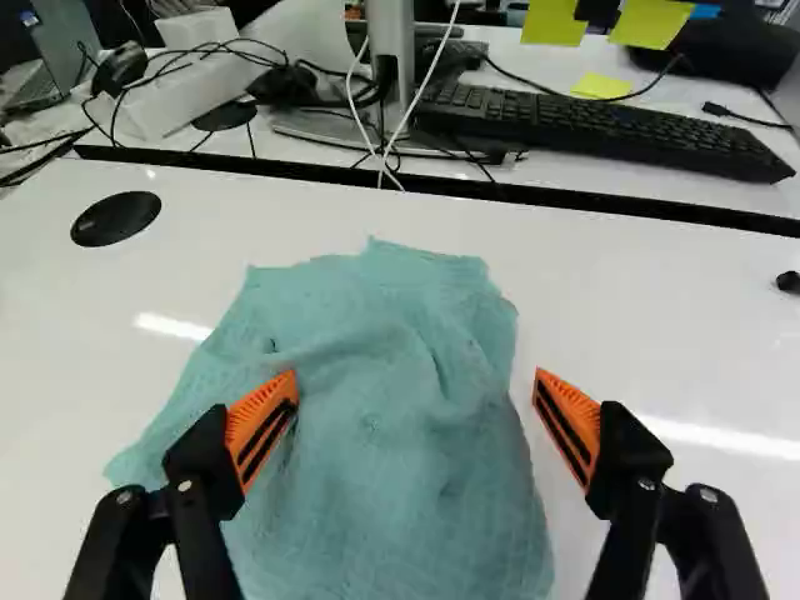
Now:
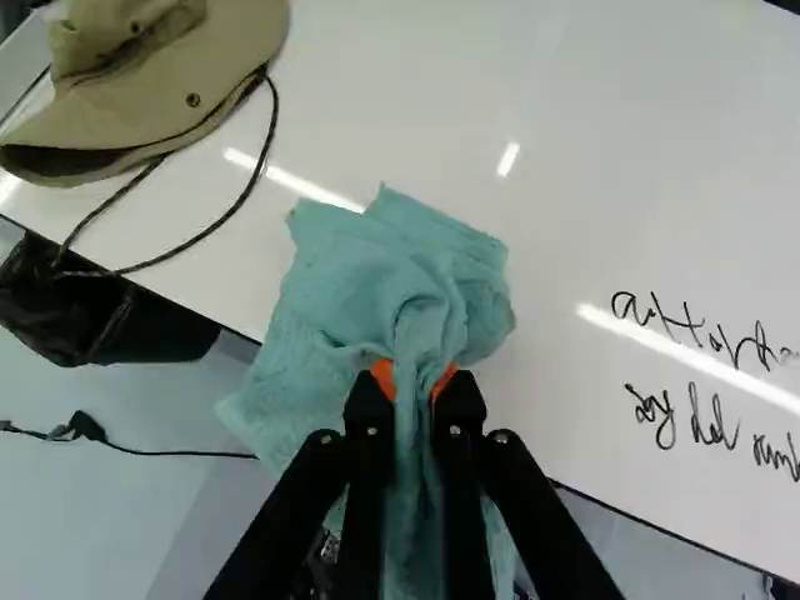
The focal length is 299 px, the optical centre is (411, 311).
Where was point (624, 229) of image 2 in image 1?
out of view
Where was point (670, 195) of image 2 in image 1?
out of view
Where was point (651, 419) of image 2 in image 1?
out of view
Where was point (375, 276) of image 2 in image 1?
moved
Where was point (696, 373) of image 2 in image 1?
out of view
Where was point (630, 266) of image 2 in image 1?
out of view
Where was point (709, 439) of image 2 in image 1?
out of view
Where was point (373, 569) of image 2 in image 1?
on the gripper
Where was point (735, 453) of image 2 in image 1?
out of view
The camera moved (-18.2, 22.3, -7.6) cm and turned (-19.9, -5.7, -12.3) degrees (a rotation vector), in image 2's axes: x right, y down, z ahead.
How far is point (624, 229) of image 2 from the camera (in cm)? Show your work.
In image 1: out of view, so can't triangulate
Estimated depth ≈ 24.5 cm
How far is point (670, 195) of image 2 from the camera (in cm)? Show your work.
In image 1: out of view, so can't triangulate
Estimated depth ≈ 25.3 cm
